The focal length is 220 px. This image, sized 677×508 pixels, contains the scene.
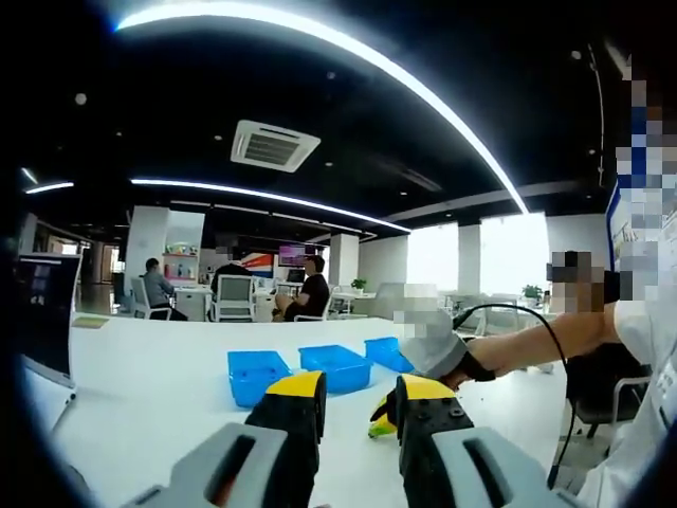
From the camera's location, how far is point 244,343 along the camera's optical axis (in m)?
0.67

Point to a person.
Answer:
(591, 338)

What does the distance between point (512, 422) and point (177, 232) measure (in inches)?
174.39

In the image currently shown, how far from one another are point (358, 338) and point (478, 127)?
2.60 meters

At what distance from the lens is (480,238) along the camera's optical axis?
14.422 feet

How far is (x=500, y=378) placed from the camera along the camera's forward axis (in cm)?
43.6

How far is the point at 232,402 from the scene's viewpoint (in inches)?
12.16

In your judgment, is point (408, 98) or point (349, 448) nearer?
point (349, 448)

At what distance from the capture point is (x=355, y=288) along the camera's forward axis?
4696mm

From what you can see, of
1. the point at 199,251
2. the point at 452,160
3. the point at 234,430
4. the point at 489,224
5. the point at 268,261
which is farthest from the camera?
the point at 268,261

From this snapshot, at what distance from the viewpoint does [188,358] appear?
447mm

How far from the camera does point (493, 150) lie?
7.311 ft

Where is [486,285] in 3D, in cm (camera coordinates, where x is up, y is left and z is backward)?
(-23.5, -284.6, -425.7)

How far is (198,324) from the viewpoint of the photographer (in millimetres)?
814

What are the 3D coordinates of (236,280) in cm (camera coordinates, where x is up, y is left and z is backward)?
(-7.6, 137.0, -233.0)

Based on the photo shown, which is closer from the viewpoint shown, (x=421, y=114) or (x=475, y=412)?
(x=475, y=412)

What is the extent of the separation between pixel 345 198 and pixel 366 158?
1.45 m

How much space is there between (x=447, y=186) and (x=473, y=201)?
696mm
